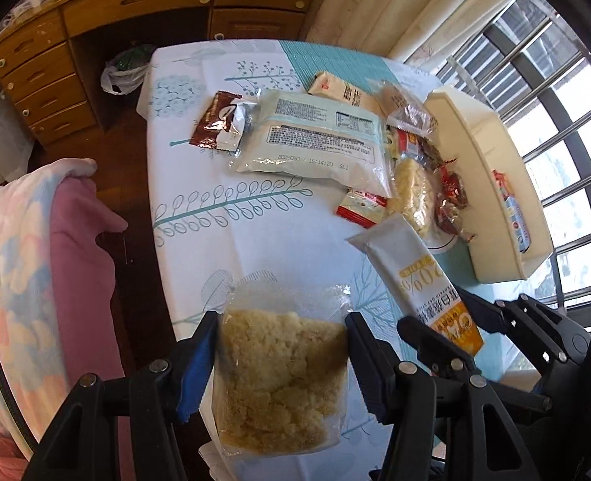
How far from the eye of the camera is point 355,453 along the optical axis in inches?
7.50

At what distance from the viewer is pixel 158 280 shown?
0.758 metres

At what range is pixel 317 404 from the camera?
0.093m

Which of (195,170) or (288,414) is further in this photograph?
(195,170)

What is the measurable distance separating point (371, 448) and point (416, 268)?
20.8 cm

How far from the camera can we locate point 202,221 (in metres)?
0.218

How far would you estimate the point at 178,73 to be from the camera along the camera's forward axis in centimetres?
26.2

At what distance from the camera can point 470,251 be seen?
12.26 inches

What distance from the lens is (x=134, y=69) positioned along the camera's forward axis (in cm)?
72.7

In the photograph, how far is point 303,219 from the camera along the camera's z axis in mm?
248

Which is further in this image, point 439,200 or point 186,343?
point 439,200

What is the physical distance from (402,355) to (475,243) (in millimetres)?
197

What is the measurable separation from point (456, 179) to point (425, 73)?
1.346 feet

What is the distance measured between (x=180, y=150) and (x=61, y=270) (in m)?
0.290

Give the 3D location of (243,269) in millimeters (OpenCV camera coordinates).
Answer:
(-45, 25, 216)

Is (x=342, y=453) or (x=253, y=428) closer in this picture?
(x=253, y=428)

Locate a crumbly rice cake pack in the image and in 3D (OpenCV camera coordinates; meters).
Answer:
(282, 380), at (-0.005, 0.056, 0.091)

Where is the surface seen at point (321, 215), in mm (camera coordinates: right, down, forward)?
(26, -25, 255)
